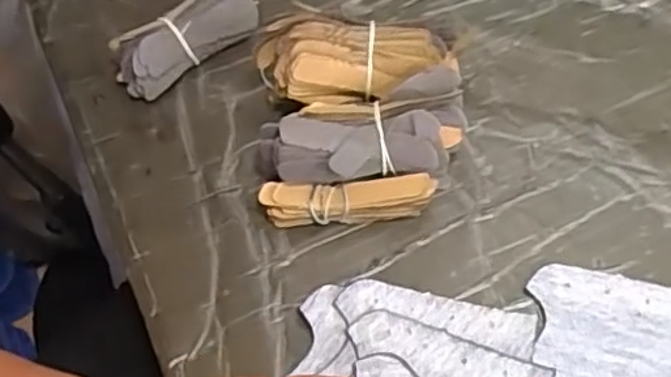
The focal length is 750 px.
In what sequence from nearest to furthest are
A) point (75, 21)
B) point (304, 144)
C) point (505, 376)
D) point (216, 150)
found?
point (505, 376), point (304, 144), point (216, 150), point (75, 21)

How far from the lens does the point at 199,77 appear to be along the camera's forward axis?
0.506 m

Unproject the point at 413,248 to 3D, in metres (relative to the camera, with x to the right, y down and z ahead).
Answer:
(0.045, 0.035, 0.427)

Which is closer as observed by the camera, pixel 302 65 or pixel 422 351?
pixel 422 351

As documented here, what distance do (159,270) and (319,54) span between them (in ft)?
0.512

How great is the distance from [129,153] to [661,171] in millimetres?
325

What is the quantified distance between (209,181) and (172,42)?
0.318 feet

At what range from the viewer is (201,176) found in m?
0.462

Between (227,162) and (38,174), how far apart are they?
527mm

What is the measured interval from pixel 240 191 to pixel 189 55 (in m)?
0.106

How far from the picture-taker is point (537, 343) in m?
0.389

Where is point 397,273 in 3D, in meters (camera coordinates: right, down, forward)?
(0.035, 0.048, 0.419)

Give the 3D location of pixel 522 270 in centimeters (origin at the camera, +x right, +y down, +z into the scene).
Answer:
(10.5, 4.6, 41.4)

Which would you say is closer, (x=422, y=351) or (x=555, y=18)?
(x=422, y=351)

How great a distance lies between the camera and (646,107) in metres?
0.462

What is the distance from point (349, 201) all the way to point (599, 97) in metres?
0.178

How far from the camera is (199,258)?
17.09 inches

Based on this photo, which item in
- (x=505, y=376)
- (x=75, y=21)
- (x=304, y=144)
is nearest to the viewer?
(x=505, y=376)

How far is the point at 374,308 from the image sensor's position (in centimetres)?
40.2

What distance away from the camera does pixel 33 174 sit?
0.899 meters

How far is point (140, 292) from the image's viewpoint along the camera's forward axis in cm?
42.6

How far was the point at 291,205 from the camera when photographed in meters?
0.429
